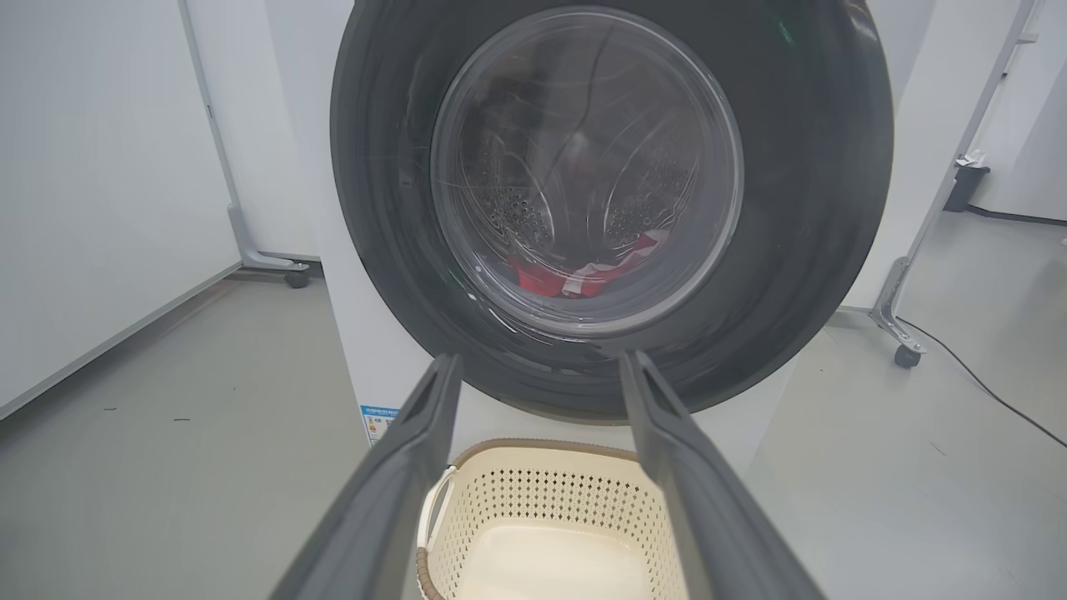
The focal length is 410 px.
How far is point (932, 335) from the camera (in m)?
1.01
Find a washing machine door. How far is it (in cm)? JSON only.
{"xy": [583, 167], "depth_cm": 41.4}
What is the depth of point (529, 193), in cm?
43.2
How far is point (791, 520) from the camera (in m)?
0.55
